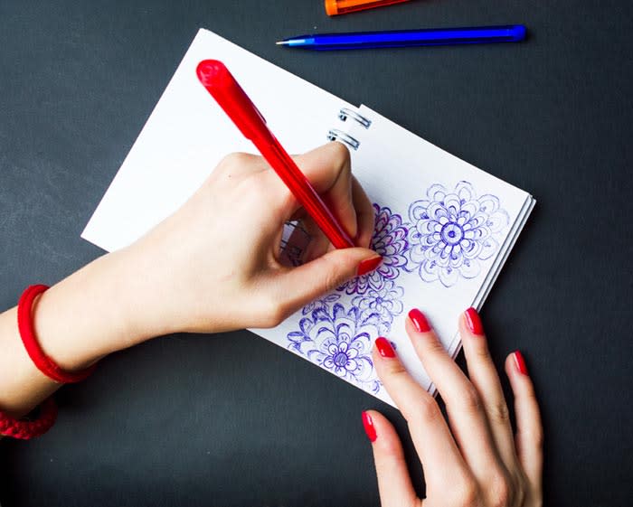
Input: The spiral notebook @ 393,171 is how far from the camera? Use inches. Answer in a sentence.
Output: The camera is separated from the spiral notebook @ 393,171 by 19.7 in.
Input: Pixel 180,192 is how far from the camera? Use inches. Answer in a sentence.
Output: The camera is separated from pixel 180,192 by 19.7 in.
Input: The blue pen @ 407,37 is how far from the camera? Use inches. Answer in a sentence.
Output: The camera is separated from the blue pen @ 407,37 by 19.6 in.
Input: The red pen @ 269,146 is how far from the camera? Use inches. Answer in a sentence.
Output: The camera is separated from the red pen @ 269,146 by 14.8 in.
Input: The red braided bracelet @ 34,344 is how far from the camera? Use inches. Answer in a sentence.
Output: The camera is separated from the red braided bracelet @ 34,344 by 18.1 in.
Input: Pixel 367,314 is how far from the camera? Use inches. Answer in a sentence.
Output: The camera is separated from pixel 367,314 by 19.7 in.
